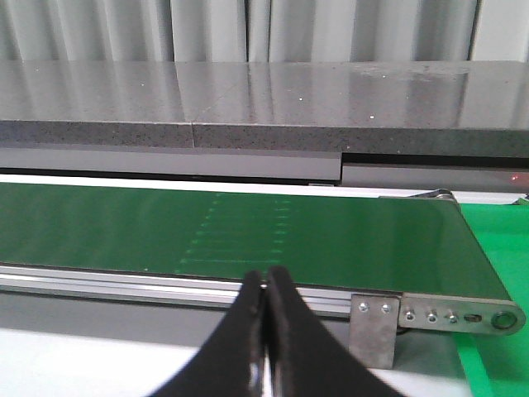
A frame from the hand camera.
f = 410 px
If I exchange the positions of the roller and the bolted bracket, which way does the bolted bracket travel in this photo, left or right?
=> right
Suppose the gripper grabbed at its current spot and missed the roller; from the camera's view, was the roller to the left or right of the miss?
=> right
